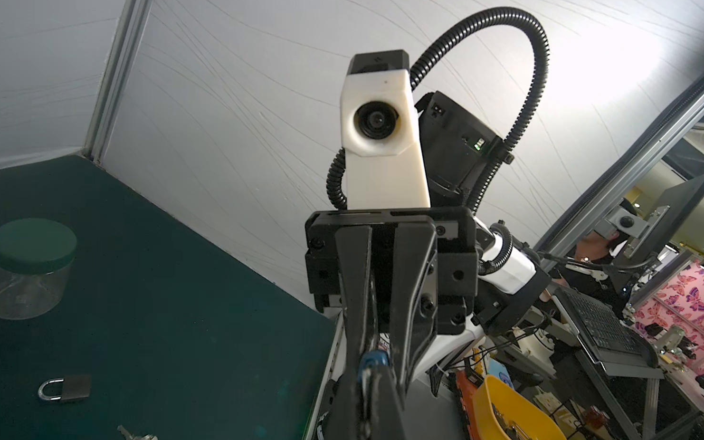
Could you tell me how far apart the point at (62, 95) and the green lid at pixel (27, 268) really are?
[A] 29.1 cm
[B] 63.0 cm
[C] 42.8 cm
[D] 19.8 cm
C
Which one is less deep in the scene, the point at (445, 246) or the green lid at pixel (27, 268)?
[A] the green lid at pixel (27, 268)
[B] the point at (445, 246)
B
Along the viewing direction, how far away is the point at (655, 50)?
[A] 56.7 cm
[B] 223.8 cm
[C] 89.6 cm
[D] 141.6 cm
A
